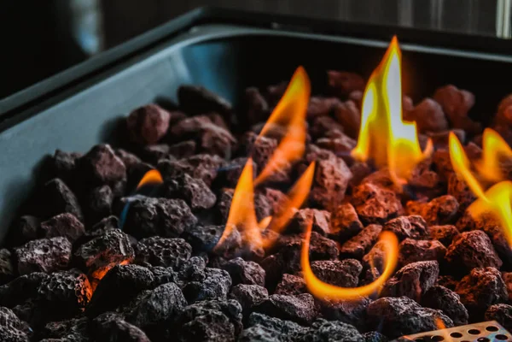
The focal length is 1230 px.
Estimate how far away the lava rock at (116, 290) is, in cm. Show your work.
Edges: (86, 312), (150, 270)
Actual size ≈ 5.0 cm
Size in pixels = √((150 - 86)² + (312 - 270)²) = 77 px
Distance from the camera = focal length × actual size / size in pixels = 1230 × 5.0 / 77 = 79.9 cm
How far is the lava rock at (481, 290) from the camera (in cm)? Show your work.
Edges: (461, 302), (501, 273)
Actual size ≈ 3.3 cm
Size in pixels = √((501 - 461)² + (302 - 273)²) = 49 px
Distance from the camera = focal length × actual size / size in pixels = 1230 × 3.3 / 49 = 82.8 cm
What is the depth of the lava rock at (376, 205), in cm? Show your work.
Edges: (351, 203), (401, 203)
Actual size ≈ 3.8 cm
Size in pixels = 401 - 351 = 50 px
Distance from the camera = focal length × actual size / size in pixels = 1230 × 3.8 / 50 = 93.5 cm
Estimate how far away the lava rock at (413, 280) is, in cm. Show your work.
Edges: (381, 295), (437, 261)
Actual size ≈ 4.4 cm
Size in pixels = √((437 - 381)² + (295 - 261)²) = 66 px
Distance from the camera = focal length × actual size / size in pixels = 1230 × 4.4 / 66 = 82.0 cm
